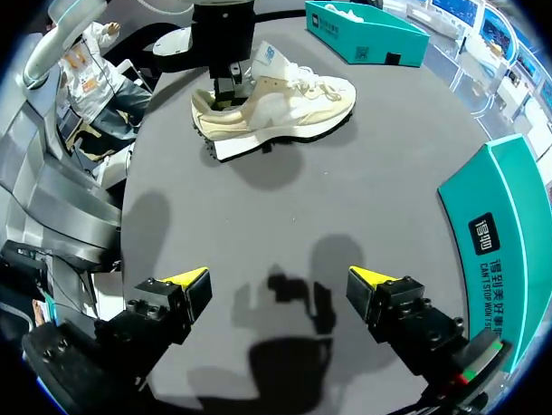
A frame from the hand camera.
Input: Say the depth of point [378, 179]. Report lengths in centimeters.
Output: 27.2 centimeters.
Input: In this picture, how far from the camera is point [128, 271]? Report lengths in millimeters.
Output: It's 275 millimeters away.
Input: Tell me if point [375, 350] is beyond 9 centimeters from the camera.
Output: yes
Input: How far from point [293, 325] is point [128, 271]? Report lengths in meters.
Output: My estimate is 0.312 meters.
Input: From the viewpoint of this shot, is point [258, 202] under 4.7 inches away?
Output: no
